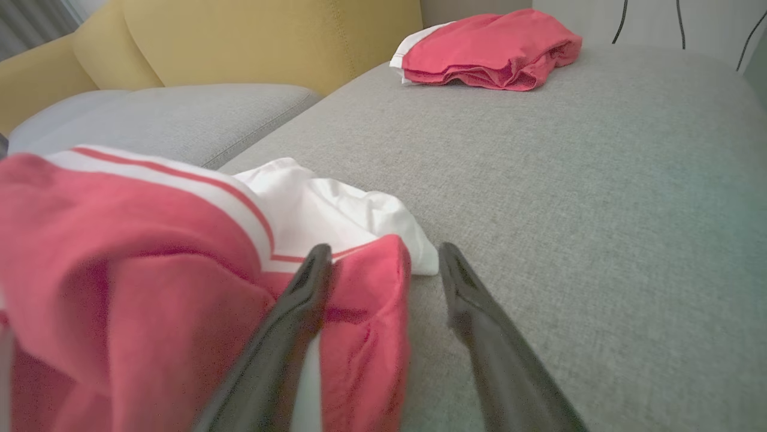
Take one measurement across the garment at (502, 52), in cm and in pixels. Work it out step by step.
Actual size ≈ 20.1 cm
Edges: (391, 66), (581, 43)
Size in the image = √((581 - 391)² + (66 - 43)²) = 191 px
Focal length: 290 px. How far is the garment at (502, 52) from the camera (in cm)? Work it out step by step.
Distance = focal length · actual size / size in the image = 290 · 20.1 / 191 = 30.5 cm
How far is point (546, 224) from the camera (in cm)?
15.9
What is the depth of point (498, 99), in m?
0.270
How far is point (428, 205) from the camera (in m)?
0.182
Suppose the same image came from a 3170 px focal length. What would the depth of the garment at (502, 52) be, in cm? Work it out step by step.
Distance = focal length · actual size / size in the image = 3170 · 20.1 / 191 = 333.6 cm
